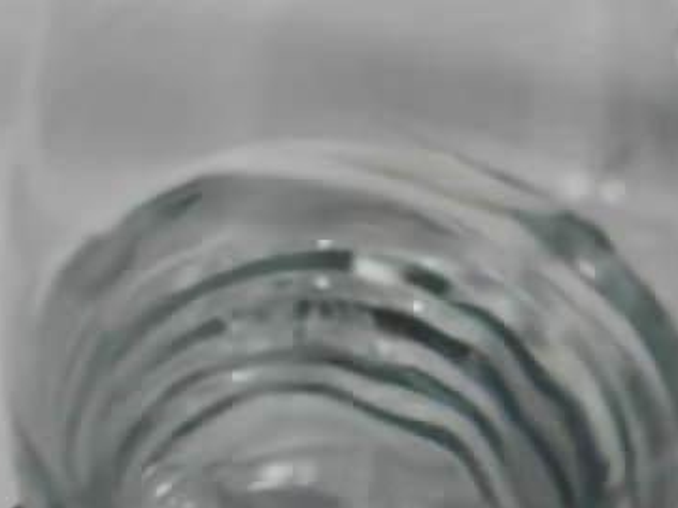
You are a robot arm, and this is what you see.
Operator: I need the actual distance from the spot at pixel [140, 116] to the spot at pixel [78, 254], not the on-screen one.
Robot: ~7.8 cm
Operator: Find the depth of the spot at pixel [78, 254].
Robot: ~24.8 cm
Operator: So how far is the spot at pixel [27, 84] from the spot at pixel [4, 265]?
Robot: ~10.0 cm
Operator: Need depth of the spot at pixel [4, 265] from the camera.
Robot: ~25.0 cm
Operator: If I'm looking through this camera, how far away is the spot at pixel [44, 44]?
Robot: ~34.5 cm
